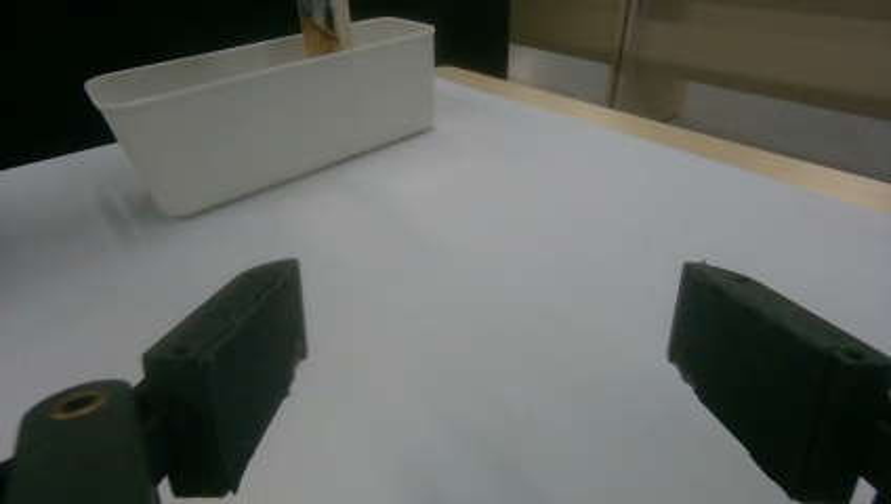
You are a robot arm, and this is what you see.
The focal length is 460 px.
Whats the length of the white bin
It measures roughly 25.6 cm.
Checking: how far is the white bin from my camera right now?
Roughly 34.2 cm.
